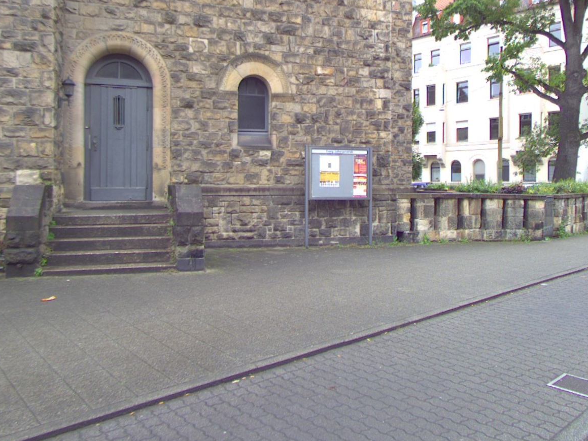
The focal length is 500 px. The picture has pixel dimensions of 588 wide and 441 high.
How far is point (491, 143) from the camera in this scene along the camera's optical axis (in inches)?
1783

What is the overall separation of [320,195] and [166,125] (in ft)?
10.8

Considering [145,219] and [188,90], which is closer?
[145,219]

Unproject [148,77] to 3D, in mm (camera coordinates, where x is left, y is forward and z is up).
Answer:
(2837, 9662, 2676)

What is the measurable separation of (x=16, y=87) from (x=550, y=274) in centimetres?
877

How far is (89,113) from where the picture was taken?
938 centimetres

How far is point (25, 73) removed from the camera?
7.81 m

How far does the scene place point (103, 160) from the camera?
9476 millimetres

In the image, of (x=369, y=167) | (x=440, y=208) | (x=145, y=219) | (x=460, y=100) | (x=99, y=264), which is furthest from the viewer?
(x=460, y=100)

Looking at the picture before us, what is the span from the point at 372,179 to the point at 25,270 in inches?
257

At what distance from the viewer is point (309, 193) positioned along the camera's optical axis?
32.9ft

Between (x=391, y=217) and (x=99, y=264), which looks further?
(x=391, y=217)

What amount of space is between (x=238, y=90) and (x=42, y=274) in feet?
20.6

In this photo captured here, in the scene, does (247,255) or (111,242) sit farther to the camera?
(247,255)

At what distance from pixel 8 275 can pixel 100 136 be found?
3.45 m

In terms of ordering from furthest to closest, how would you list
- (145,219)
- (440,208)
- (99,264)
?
(440,208) → (145,219) → (99,264)

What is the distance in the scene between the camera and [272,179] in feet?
33.5

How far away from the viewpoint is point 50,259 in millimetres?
7243

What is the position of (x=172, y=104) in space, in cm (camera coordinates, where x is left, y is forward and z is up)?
(232, 951, 213)

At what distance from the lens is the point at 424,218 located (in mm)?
11153

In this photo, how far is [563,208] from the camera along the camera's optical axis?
12.8 metres

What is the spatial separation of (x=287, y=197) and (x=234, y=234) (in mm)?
1293

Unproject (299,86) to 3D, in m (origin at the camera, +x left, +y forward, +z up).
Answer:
(-0.12, 10.21, 2.66)
